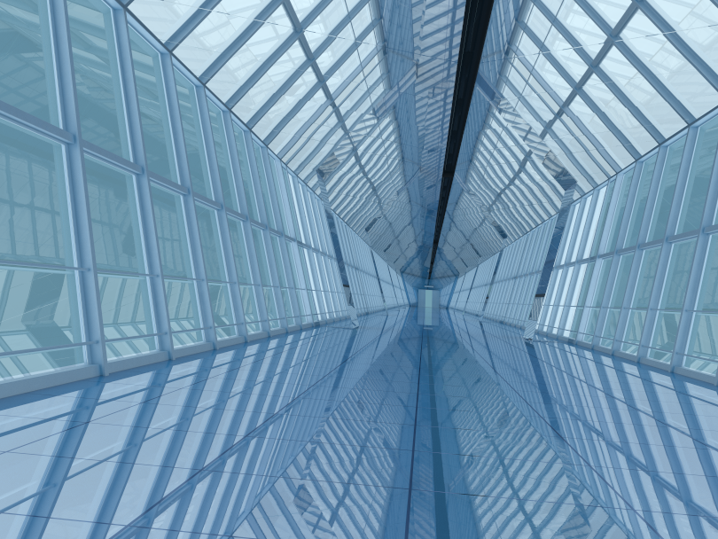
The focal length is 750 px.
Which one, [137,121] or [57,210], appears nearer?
[137,121]

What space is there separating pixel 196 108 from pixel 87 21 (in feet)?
31.8

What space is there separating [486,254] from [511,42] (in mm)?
50763

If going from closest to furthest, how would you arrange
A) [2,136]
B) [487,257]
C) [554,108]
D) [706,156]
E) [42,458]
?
[42,458]
[554,108]
[706,156]
[2,136]
[487,257]

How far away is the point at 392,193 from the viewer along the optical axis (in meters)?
23.0

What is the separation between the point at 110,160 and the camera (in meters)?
8.64

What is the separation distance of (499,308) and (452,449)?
3605 centimetres

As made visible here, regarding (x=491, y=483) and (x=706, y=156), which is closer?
(x=491, y=483)

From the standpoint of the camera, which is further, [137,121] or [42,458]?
[137,121]

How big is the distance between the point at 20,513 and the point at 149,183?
6945mm

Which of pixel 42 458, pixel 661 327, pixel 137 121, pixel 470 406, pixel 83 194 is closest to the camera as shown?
pixel 42 458

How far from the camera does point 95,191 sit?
101 ft

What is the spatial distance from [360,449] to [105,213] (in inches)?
1077

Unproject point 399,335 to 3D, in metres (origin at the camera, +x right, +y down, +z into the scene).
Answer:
(0.97, 1.49, 19.50)

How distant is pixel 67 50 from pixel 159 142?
2356 cm

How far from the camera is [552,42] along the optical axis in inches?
326

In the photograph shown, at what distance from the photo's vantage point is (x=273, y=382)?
26.0 ft

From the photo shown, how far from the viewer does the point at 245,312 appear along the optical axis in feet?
90.2

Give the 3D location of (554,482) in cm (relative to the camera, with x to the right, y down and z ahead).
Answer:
(99, 103, 435)

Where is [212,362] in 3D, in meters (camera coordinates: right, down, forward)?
(-1.75, 1.04, 9.59)

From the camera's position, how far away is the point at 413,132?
1336 centimetres

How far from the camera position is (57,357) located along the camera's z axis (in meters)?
30.8

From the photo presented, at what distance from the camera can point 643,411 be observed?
7.58 metres
